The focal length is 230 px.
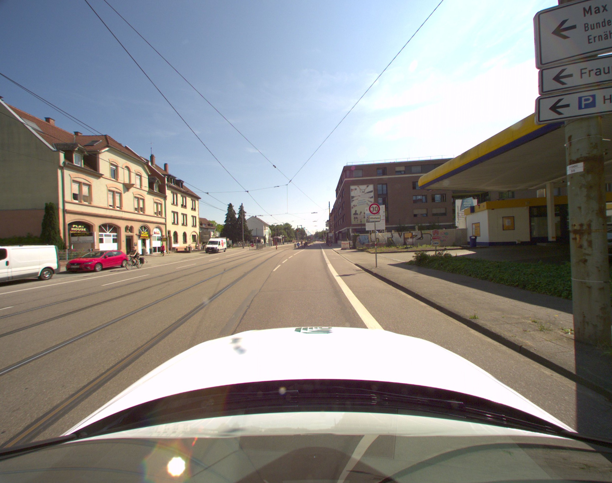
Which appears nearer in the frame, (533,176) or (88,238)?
(533,176)

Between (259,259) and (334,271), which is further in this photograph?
(259,259)

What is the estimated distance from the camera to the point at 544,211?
55.8 ft

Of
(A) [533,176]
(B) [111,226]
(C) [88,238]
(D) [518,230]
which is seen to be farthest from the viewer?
(B) [111,226]

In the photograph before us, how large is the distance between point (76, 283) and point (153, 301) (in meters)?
7.70

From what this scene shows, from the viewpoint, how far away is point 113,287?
894 cm

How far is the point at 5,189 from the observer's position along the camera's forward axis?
68.1 ft

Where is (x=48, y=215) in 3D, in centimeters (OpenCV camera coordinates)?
(-2280, -211, 1998)

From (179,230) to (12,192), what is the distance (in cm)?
2083

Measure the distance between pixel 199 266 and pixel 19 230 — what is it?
1962 cm

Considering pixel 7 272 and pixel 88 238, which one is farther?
pixel 88 238

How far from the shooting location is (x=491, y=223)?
707 inches

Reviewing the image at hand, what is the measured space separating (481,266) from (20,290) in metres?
18.4

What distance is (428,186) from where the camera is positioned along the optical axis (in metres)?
16.5

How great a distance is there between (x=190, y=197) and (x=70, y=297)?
43.3 m

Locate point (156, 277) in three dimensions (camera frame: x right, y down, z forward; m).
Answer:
(-7.48, 1.80, 11.17)

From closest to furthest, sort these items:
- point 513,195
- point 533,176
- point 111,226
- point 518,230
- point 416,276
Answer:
1. point 416,276
2. point 533,176
3. point 518,230
4. point 111,226
5. point 513,195

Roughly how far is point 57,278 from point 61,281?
1768mm

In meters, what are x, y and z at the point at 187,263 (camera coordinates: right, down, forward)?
(-10.63, 2.02, 19.87)

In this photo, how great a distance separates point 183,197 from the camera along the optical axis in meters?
43.2

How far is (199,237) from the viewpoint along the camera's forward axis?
48.9 metres

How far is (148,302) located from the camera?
6212 millimetres

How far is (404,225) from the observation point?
159ft
